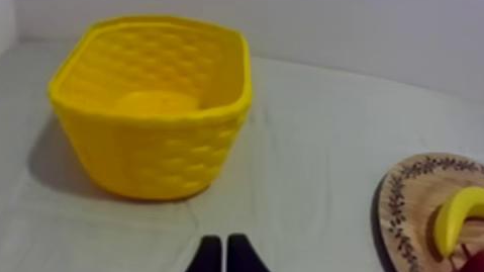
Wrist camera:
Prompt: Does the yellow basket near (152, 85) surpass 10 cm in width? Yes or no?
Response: yes

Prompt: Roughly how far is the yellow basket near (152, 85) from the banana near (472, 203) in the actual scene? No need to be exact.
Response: 44 cm

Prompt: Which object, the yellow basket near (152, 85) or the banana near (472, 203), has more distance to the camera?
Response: the yellow basket

